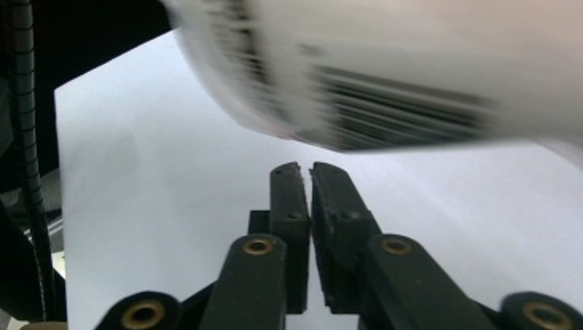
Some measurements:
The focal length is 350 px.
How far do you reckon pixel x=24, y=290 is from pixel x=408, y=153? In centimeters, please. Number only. 36.5
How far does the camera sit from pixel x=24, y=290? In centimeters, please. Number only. 31.6
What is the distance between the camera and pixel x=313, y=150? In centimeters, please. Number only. 22.3
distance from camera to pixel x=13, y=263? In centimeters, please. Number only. 29.4
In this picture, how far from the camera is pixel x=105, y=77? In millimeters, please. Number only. 346
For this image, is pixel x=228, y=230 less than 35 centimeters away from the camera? yes
